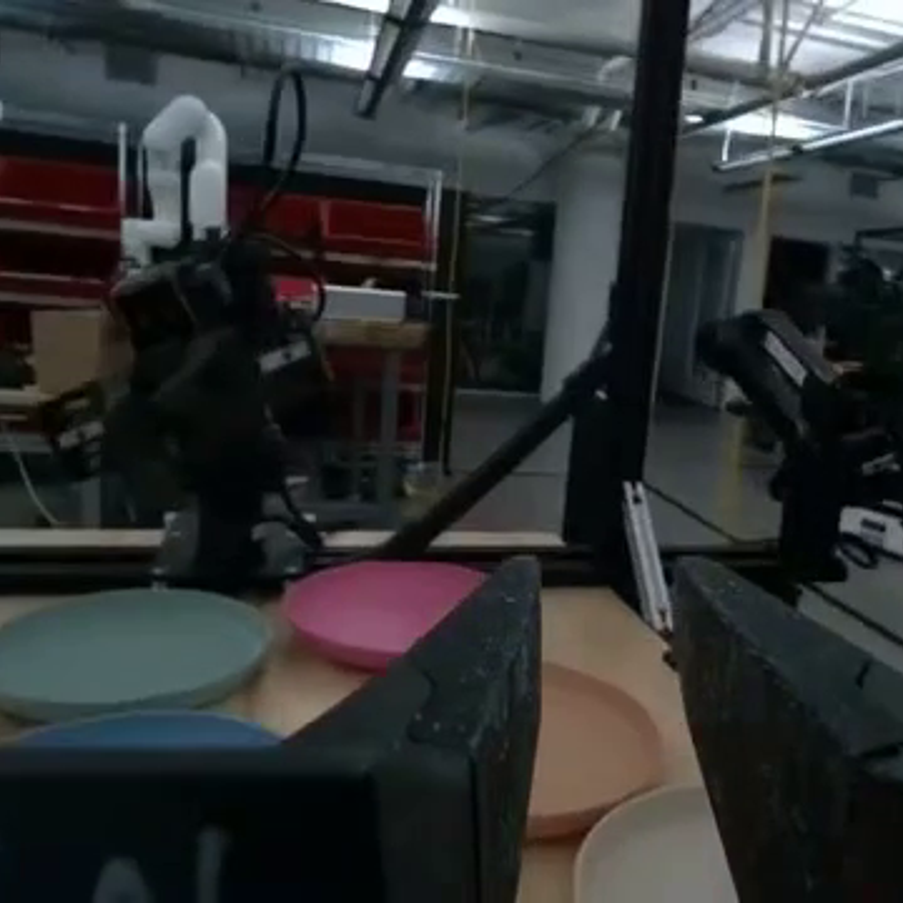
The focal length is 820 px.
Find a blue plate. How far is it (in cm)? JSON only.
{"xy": [136, 728], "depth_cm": 45.1}
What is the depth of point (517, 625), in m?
0.083
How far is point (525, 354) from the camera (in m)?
4.881
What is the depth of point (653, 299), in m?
0.787
